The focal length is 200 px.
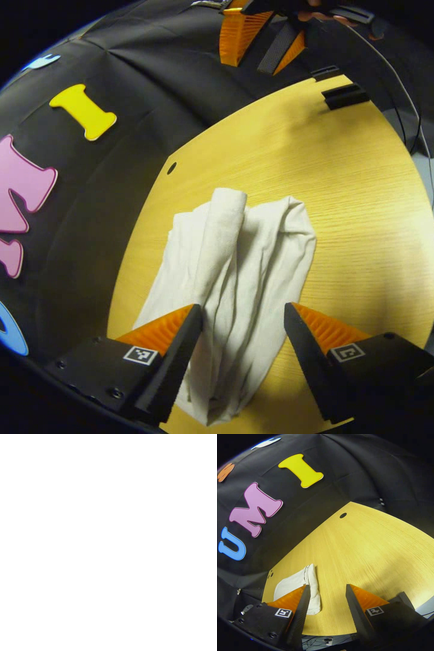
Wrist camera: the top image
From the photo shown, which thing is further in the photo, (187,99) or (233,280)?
(187,99)

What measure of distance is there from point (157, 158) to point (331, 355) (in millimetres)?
710

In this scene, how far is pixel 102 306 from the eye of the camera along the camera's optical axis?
483 millimetres

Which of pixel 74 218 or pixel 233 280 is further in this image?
pixel 74 218

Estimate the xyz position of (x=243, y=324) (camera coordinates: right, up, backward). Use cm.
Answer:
(1.9, -9.9, -13.3)

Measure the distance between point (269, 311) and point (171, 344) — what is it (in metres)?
0.10

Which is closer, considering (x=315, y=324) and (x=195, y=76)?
(x=315, y=324)

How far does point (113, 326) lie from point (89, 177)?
0.49m

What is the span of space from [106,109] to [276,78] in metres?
0.79

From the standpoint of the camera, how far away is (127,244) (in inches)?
23.36

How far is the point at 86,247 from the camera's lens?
19.17 inches

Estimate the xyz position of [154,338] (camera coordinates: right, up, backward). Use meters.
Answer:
(-0.034, -0.069, -0.076)

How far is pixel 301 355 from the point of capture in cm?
6.6

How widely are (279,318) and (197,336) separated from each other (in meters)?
0.07

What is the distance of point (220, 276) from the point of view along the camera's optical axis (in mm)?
149

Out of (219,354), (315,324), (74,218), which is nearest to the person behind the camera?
(315,324)

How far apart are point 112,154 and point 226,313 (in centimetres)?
58.7

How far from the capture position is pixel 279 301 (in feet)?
0.49

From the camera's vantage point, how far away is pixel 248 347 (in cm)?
13.2

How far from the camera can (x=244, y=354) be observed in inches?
5.05

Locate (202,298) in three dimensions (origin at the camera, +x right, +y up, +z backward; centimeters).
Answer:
(-1.2, -7.2, -13.6)

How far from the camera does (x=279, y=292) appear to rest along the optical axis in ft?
0.51

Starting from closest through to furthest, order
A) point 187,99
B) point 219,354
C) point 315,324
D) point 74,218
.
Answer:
point 315,324 → point 219,354 → point 74,218 → point 187,99
